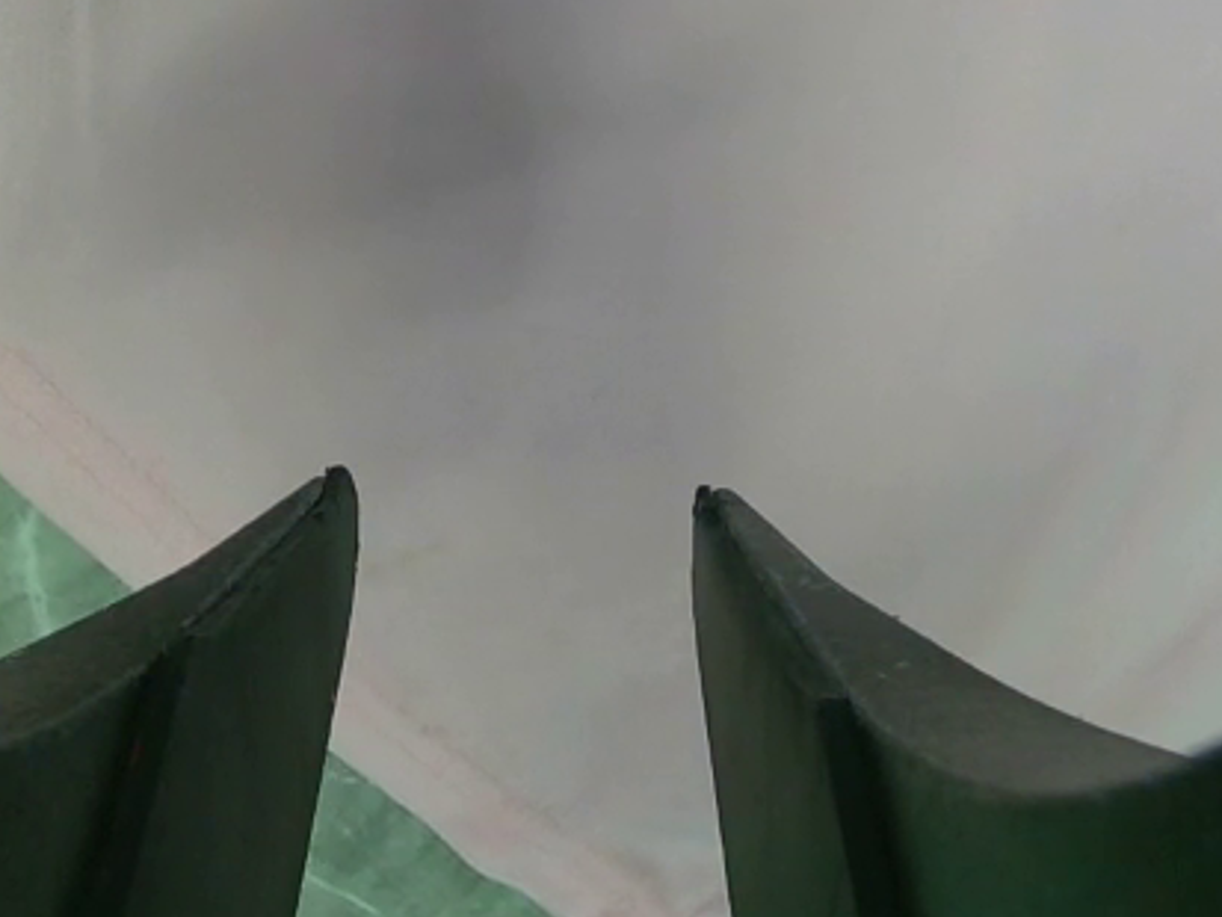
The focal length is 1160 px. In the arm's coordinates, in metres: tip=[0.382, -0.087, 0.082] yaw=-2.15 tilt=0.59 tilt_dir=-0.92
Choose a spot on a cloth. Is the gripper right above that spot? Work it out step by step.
Cloth: at (915, 102)
Where the gripper would land: (453, 349)
Error right in the image ≈ 0.088 m
Error up in the image ≈ 0.044 m
Image right, in the arm's axes = (cos(yaw), sin(yaw)) = (cos(-2.15), sin(-2.15)) = (-0.547, -0.837)
Image up, in the arm's axes = (-sin(yaw), cos(yaw)) = (0.837, -0.547)
Move = error right * image right + error up * image up = 0.088 * (-0.547, -0.837) + 0.044 * (0.837, -0.547) = (-0.011, -0.098) m
Goal = tip + move = (0.382, -0.087) + (-0.011, -0.098) = (0.371, -0.185) m
Distance to move = sqrt((-0.011)^2 + (-0.098)^2) = 0.099 m
Lined up (within 0.02 m)? 0.099 >= 0.02, so no
